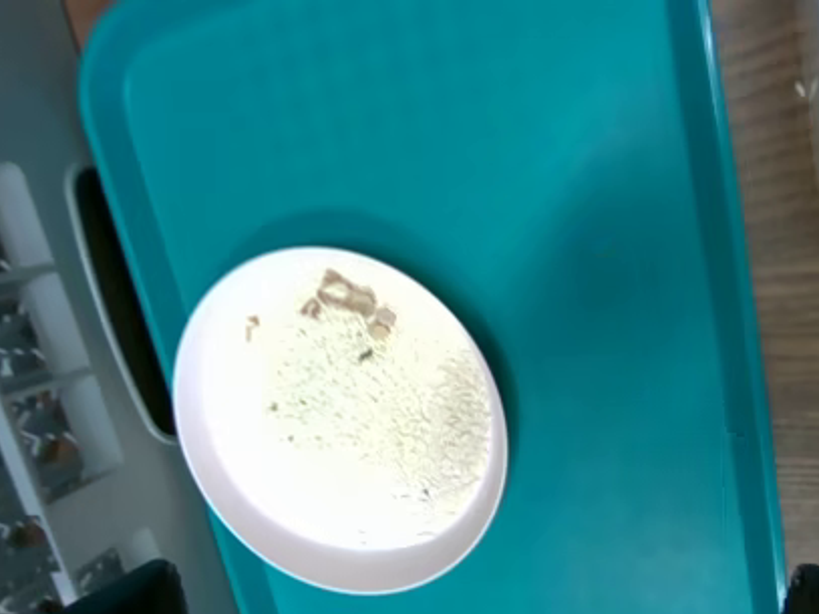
Sideways direction to move the gripper toward the white dish at (230, 464)? left
With respect to the picture, does the white dish at (230, 464) head down or up to reach the teal serving tray at (475, 139)? up
Which way along the image's horizontal axis does the white dish at (230, 464) need to go to meet the teal serving tray at (475, 139)? Reply with left or right. right
